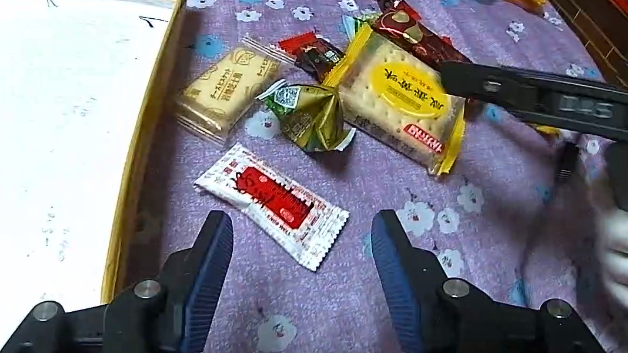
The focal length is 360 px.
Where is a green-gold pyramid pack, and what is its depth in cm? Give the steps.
Location: (313, 116)
Edges: (291, 84), (334, 150)
Span in pixels = sqrt((334 - 291)^2 + (150 - 84)^2) = 79 px
Physical span: about 4.2 cm
Depth = focal length * physical span / span in pixels = 360 * 4.2 / 79 = 19.1 cm
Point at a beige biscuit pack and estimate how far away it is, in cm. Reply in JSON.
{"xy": [225, 90], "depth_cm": 21.7}
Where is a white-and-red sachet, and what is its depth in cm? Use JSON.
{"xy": [273, 202], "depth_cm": 17.3}
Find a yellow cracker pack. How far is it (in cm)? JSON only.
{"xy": [401, 98], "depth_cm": 23.3}
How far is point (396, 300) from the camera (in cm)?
8.3
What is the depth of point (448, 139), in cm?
23.0
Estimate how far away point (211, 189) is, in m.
0.171
